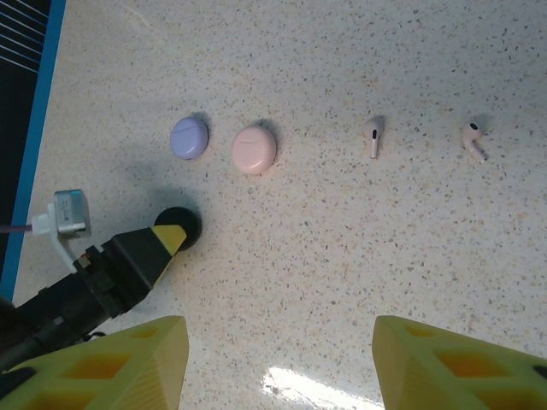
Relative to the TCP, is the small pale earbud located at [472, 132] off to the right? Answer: yes
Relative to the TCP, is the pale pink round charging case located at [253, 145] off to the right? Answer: no
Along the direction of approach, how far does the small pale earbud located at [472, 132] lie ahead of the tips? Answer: Roughly 0.174 m.
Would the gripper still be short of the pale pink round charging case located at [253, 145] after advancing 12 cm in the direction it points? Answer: yes
